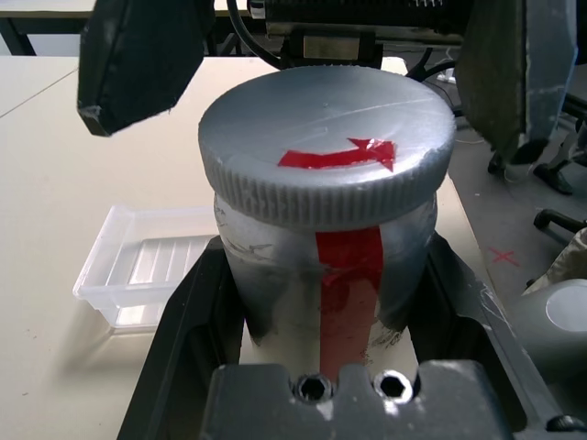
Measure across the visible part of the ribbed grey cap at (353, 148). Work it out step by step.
Real size ≈ 5.3 cm
Opposite edges: (201, 148), (451, 148)
Size in pixels = 451 − 201 = 250 px
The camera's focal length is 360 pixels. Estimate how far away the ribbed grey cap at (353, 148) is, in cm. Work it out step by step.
Distance = focal length × real size ÷ size in pixels = 360 × 5.3 ÷ 250 = 7.6 cm
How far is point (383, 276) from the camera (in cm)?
8.2
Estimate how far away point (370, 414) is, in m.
0.060
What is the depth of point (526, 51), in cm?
7.0
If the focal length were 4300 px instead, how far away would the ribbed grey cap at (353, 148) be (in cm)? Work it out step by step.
Distance = focal length × real size ÷ size in pixels = 4300 × 5.3 ÷ 250 = 91.2 cm
